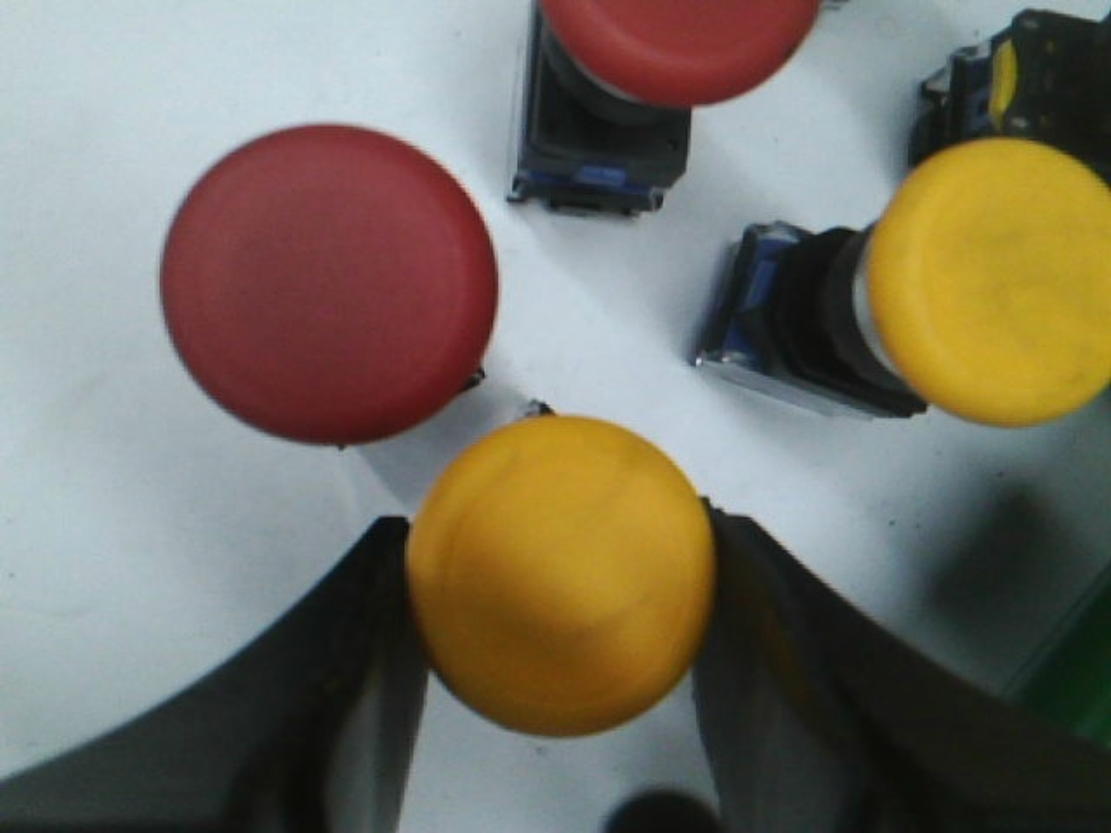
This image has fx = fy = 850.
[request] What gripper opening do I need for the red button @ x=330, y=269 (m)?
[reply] 0.038m
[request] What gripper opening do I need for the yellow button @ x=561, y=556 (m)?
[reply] 0.039m
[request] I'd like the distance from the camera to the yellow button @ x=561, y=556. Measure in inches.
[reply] 4.1in
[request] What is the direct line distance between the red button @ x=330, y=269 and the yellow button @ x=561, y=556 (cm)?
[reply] 4.4cm
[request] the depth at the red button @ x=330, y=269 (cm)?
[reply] 9.7cm
